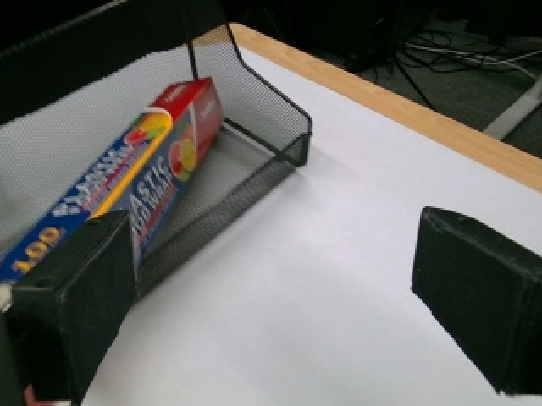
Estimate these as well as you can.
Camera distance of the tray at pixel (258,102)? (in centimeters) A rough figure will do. 38 cm or so.
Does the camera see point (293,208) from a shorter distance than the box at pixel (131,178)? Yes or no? No
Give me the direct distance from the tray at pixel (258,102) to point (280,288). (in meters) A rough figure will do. Around 0.19 m, point to point.
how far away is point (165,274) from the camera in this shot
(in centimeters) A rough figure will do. 32 cm from the camera.
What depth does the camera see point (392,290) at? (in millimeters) It's 323 mm away.
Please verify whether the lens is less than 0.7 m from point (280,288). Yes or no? Yes
